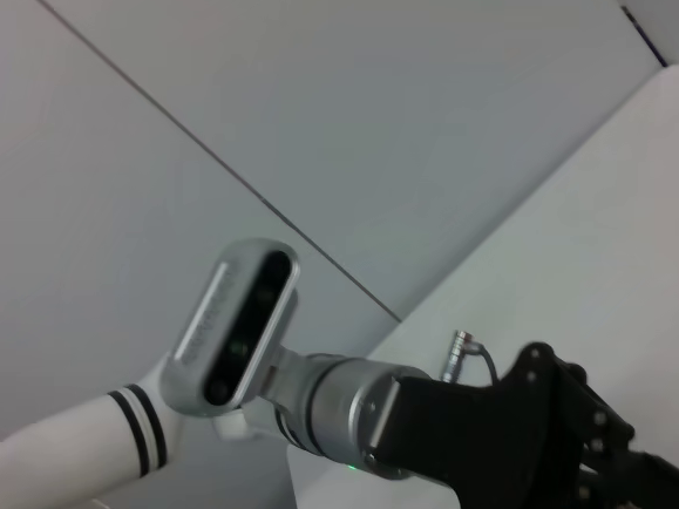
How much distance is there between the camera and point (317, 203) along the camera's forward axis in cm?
75.3

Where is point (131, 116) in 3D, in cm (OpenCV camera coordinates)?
(-19.7, -13.1, 68.6)

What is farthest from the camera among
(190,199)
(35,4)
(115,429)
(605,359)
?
(190,199)

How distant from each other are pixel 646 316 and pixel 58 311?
0.559 meters

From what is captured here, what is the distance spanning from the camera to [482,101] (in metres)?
0.748

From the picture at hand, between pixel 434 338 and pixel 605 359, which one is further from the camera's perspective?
pixel 434 338

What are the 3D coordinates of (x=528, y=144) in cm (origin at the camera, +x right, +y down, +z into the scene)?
(20.7, -12.0, 77.6)

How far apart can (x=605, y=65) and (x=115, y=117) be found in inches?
19.98

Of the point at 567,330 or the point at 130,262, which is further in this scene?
the point at 130,262

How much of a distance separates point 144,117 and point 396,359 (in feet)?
1.155

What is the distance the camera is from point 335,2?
686 millimetres

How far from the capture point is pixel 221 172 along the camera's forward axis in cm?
72.2

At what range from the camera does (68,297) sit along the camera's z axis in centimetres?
73.7

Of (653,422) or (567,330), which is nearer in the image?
(653,422)

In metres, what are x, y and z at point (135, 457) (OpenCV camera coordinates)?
(-0.125, 0.125, 0.445)

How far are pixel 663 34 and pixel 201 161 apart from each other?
48.5cm

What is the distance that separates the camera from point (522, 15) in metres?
0.724

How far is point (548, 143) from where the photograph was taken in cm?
78.0

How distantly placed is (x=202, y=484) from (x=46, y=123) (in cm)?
44.6

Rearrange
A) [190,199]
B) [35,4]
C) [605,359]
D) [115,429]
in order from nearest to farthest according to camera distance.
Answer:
[115,429]
[605,359]
[35,4]
[190,199]

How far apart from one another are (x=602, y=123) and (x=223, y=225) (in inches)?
16.86

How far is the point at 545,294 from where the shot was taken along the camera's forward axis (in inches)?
25.20

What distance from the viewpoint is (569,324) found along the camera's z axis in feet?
1.939
